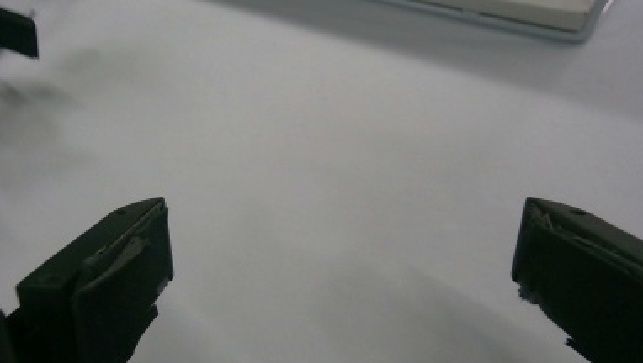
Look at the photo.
Order pixel (391, 254) and pixel (244, 162) by distance to the camera: which is closest?
Pixel (391, 254)
need distance pixel (244, 162) to pixel (391, 254)
About 0.087 m
Is distance camera to pixel (300, 115) smaller than 0.4 m? (Y/N)
Y
Find the depth of pixel (359, 182).
About 0.164 m
What's the distance to pixel (574, 88) from the camera position?
About 0.173 m
Relative to the camera, is pixel (344, 136) nearer than pixel (278, 313)? (Y/N)
N
Not the pixel distance, the real one: how far is pixel (278, 313) from pixel (344, 136)?
About 0.090 m
